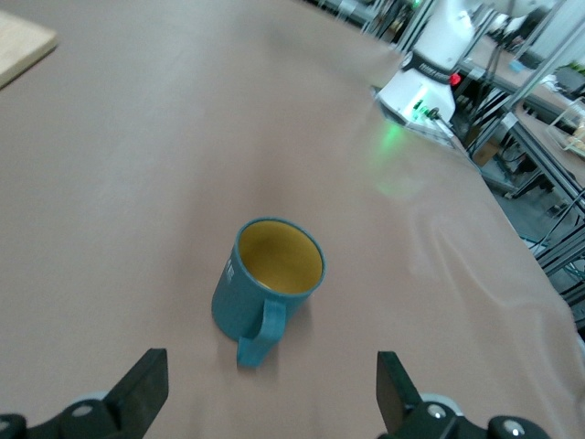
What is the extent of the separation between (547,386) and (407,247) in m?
0.251

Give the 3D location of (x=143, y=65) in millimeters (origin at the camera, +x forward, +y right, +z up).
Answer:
(587, -254, 264)

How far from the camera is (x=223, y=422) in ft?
0.922

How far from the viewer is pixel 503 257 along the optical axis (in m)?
0.638

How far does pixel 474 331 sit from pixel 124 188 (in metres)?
0.479

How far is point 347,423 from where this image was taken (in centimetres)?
32.1

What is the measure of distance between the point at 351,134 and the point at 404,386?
66.0 centimetres

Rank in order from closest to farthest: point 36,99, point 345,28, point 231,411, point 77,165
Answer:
1. point 231,411
2. point 77,165
3. point 36,99
4. point 345,28

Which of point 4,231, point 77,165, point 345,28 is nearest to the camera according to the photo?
point 4,231

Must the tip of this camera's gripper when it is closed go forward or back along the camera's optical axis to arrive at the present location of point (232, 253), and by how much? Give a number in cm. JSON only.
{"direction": "forward", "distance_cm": 12.3}

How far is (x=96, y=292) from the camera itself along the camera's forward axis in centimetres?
31.0

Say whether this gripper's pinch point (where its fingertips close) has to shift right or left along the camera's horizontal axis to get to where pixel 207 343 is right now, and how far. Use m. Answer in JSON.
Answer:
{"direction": "left", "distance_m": 0.069}

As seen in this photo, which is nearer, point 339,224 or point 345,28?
point 339,224

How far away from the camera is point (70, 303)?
0.968 feet

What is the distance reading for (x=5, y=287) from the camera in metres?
0.283

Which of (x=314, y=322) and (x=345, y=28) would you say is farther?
(x=345, y=28)

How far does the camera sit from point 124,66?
564mm

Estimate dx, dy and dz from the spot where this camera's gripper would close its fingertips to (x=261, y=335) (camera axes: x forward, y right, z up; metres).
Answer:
(0.096, -0.014, -0.020)

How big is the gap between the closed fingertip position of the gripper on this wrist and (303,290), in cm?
14.5

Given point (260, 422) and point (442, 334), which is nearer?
point (260, 422)

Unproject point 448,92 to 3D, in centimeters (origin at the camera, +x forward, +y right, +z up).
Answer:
(87.9, 38.2, 32.6)

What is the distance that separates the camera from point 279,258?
0.331 m

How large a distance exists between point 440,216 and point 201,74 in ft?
1.670

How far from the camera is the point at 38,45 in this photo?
47.8cm

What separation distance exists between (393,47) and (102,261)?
145.6cm

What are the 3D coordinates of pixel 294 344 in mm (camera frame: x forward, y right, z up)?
(354, -1, -121)

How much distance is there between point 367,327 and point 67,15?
0.692 meters
